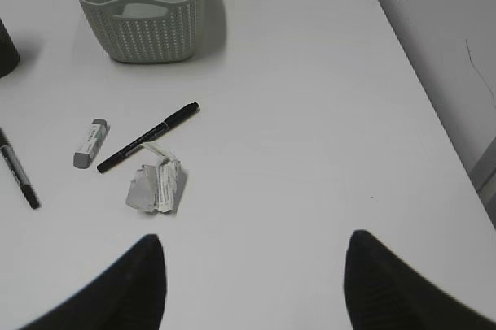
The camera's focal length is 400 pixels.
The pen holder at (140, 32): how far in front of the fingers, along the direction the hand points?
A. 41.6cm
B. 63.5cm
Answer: A
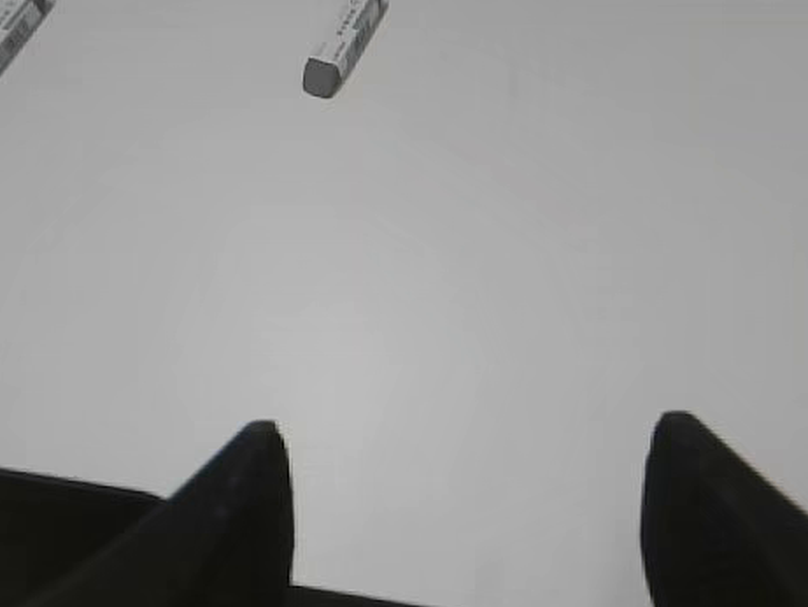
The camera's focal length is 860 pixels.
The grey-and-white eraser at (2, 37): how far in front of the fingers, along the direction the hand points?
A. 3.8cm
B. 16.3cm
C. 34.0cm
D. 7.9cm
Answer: C
